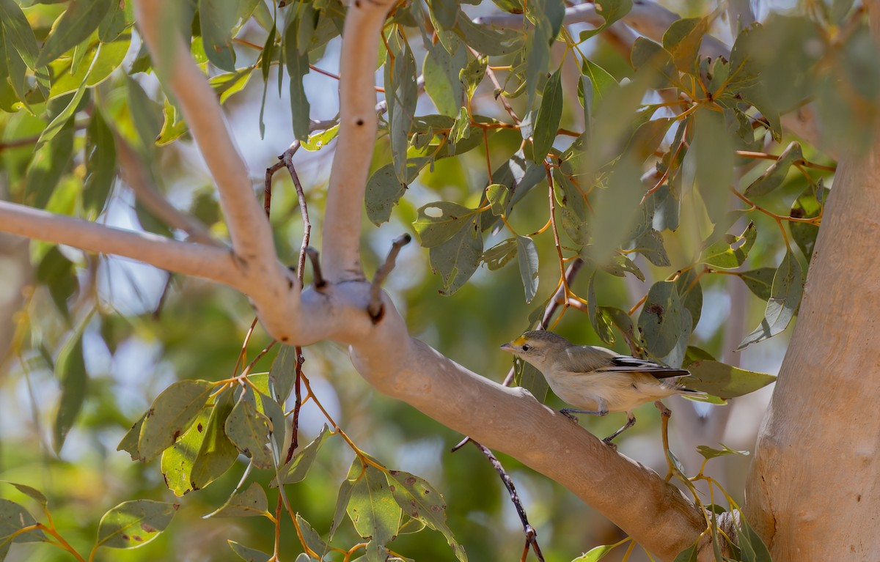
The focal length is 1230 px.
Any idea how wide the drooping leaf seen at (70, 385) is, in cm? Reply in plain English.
The drooping leaf seen at (70, 385) is roughly 1.5 centimetres across.

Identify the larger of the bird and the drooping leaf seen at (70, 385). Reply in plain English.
Size-wise, of the bird and the drooping leaf seen at (70, 385), the bigger one is the bird.

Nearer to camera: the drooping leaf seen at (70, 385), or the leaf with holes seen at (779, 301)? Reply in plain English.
Looking at the drooping leaf seen at (70, 385) and the leaf with holes seen at (779, 301), what sits nearer the lens is the leaf with holes.

